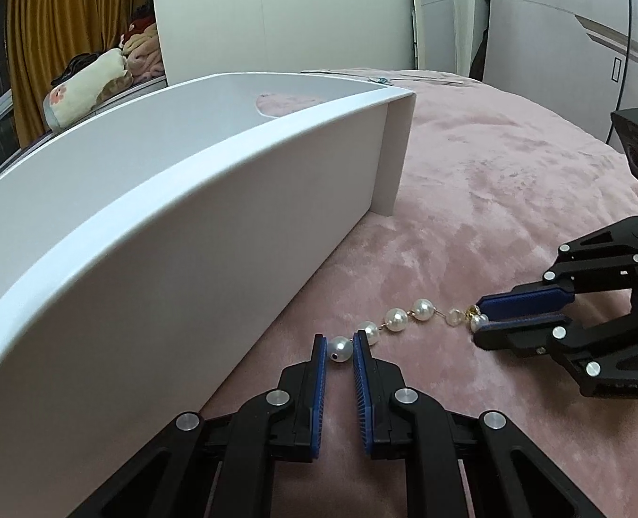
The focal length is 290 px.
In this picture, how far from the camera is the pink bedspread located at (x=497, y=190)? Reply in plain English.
From the lens, the pink bedspread located at (x=497, y=190) is about 8.9 inches away.

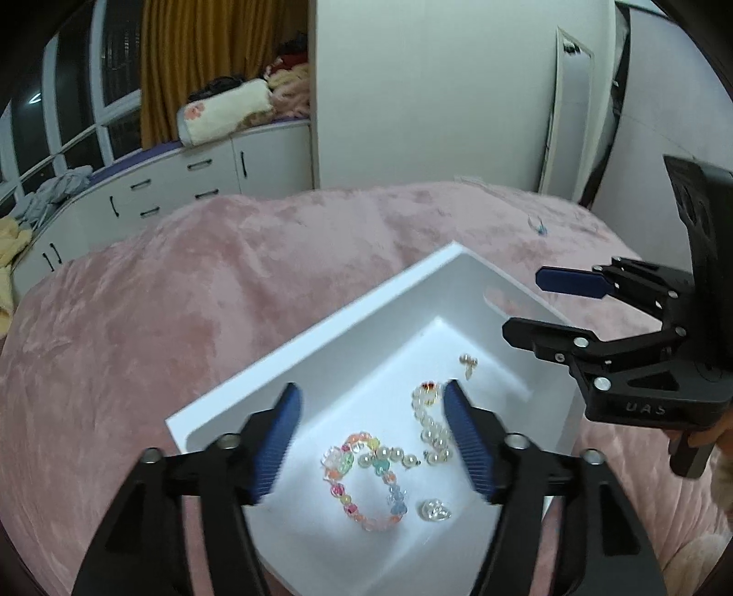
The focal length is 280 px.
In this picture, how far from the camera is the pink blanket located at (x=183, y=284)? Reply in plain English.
From the lens, the pink blanket located at (x=183, y=284) is about 10.9 inches away.

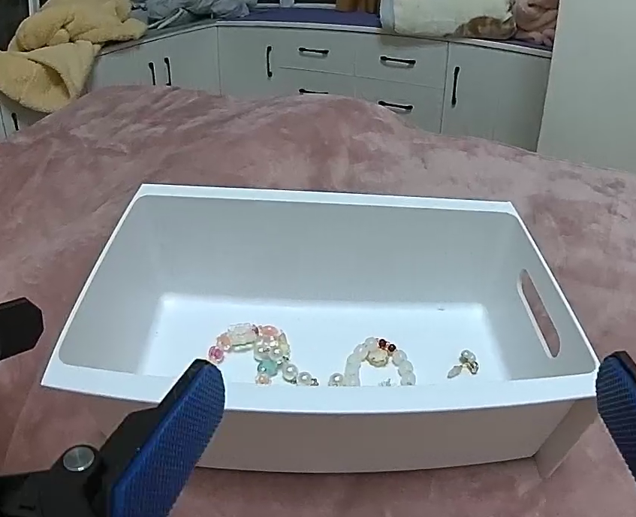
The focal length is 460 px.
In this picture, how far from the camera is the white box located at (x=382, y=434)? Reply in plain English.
From the lens, the white box located at (x=382, y=434) is about 8.8 inches away.

